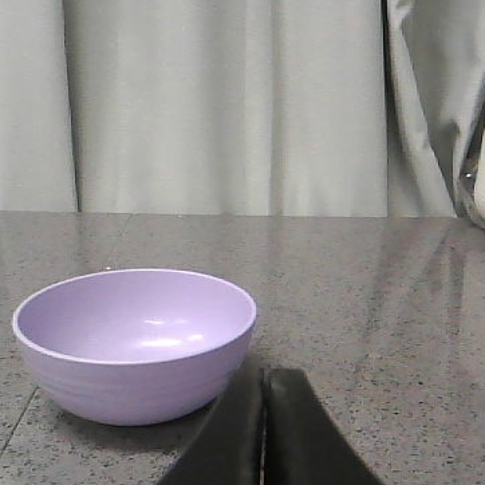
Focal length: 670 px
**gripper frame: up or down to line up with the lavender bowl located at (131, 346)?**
down

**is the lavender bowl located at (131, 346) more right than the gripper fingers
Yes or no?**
no

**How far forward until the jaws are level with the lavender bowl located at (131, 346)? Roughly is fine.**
28 centimeters

